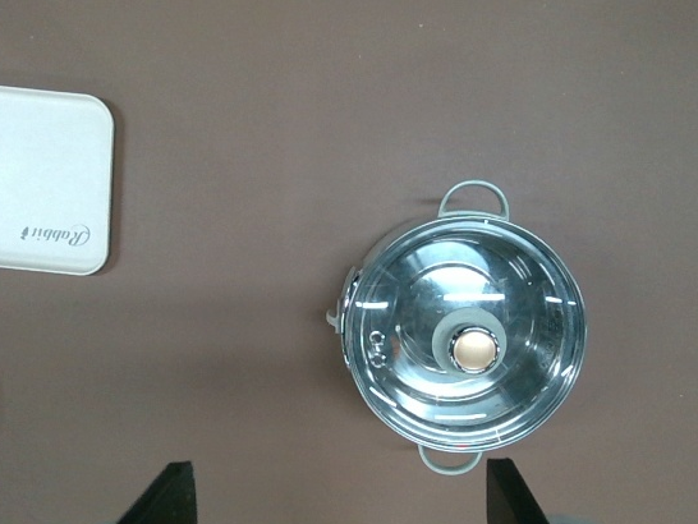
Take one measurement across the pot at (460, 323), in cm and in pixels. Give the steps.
Actual size: about 24.0 cm
Edges: (367, 402), (559, 259)
Apparent size = sqrt((559 - 367)^2 + (402 - 259)^2) = 239 px
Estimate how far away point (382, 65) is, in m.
0.592
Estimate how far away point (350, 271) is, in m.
0.573
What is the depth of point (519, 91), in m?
0.593
